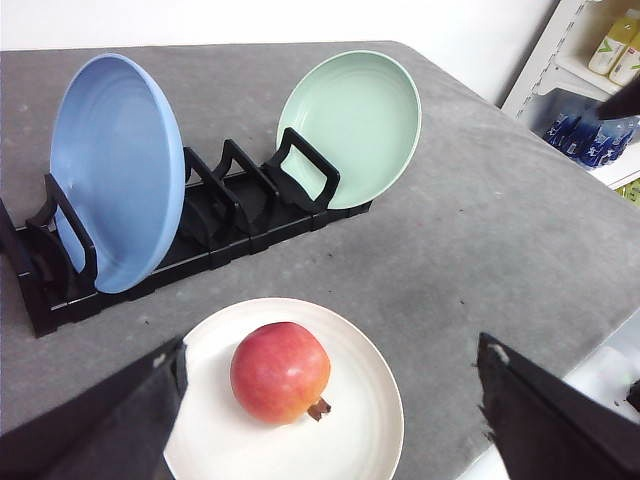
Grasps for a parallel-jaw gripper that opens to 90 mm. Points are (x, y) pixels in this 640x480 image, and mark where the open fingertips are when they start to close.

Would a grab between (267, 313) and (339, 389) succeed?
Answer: No

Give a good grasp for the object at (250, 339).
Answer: [[229, 347], [330, 397]]

